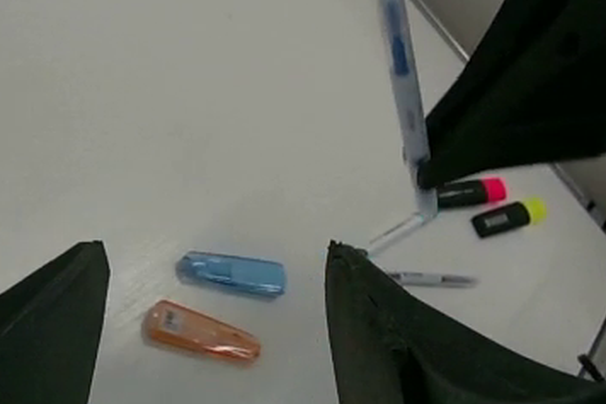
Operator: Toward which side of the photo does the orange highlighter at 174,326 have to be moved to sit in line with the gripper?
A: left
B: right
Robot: B
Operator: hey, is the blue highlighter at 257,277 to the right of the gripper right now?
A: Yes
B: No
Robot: A
